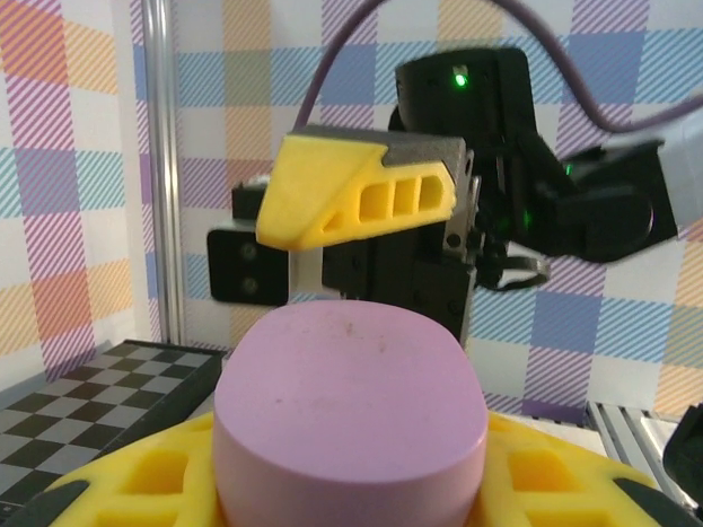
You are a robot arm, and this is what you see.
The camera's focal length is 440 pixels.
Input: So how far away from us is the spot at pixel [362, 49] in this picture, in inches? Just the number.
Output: 26.6
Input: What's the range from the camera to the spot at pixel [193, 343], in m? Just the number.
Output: 0.872
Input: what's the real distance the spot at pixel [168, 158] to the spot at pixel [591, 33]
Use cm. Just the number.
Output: 68.1
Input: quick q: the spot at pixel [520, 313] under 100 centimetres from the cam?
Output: yes
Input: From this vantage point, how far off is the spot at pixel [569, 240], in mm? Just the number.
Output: 233
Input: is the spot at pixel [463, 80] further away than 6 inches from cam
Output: yes
